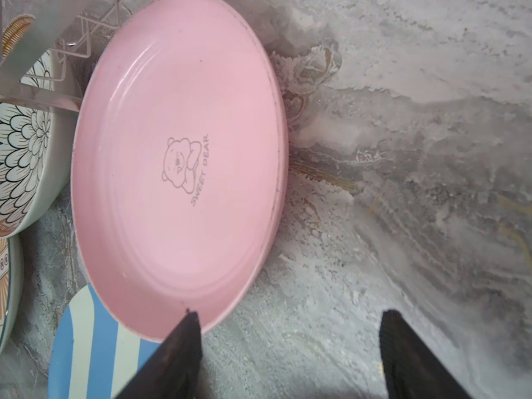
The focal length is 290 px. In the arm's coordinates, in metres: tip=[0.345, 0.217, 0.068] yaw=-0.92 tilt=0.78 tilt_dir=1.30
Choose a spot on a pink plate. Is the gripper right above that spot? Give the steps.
Pink plate: pixel (179, 162)
Spot straight below the gripper: (343, 286)
Gap right in the picture ≈ -0.122 m
Gap up in the picture ≈ 0.066 m
Picture right, in the arm's axes = (cos(yaw), sin(yaw)) = (cos(-0.92), sin(-0.92)) = (0.606, -0.796)
Picture up, in the arm's axes = (-sin(yaw), cos(yaw)) = (0.796, 0.606)
Move = gap right × picture right + gap up × picture up = -0.122 × (0.606, -0.796) + 0.066 × (0.796, 0.606) = (-0.021, 0.137) m
New position = tip + move = (0.345, 0.217) + (-0.021, 0.137) = (0.324, 0.354) m
Distance to move = √((-0.021)² + 0.137²) = 0.139 m
Lined up (within 0.02 m)? 0.139 ≥ 0.02, so no
